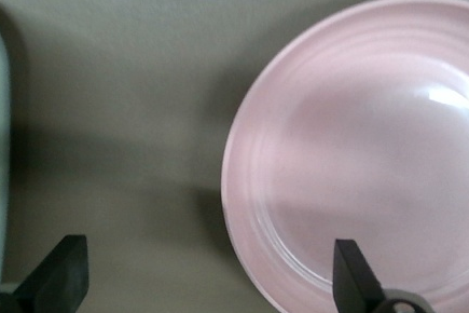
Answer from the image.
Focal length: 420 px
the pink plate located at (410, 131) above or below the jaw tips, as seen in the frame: above
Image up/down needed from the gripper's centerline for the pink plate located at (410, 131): up
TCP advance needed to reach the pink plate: 7.7 cm
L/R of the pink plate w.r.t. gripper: right
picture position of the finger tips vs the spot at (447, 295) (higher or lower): higher
